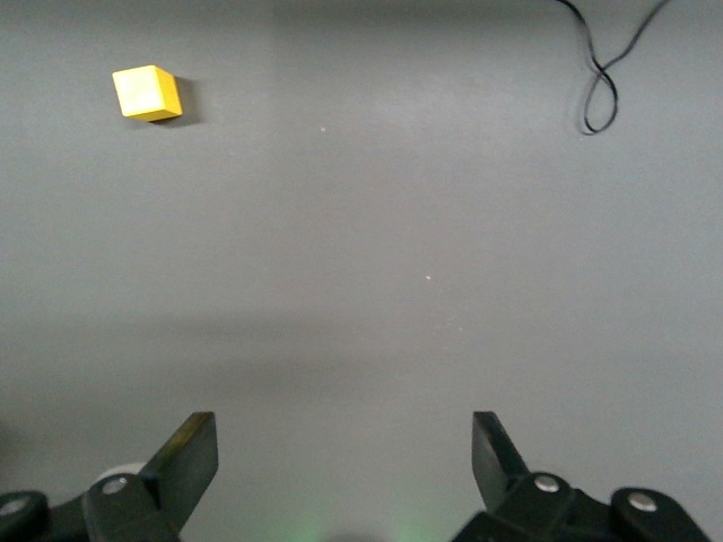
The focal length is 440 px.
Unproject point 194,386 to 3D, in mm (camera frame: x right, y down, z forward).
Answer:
(-241, 162, 618)

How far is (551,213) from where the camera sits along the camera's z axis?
0.560 m

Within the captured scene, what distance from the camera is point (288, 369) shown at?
2.002ft

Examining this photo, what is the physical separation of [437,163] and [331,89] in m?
0.160

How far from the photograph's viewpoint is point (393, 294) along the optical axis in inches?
23.06

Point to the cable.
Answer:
[606, 80]

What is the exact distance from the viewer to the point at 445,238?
57.0cm

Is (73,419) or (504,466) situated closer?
(504,466)

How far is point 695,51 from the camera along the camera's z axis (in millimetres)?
519

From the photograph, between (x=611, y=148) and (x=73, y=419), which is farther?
(x=73, y=419)

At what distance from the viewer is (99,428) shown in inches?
24.97

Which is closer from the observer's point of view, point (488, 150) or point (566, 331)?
point (488, 150)

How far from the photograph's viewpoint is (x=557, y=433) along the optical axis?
0.620 meters

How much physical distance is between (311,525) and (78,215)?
1.824 ft

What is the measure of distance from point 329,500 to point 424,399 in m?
0.216

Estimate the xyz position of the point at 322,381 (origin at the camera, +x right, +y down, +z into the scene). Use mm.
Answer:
(-59, 152, 612)

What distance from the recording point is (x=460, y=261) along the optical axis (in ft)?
1.886

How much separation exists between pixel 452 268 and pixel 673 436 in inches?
16.03
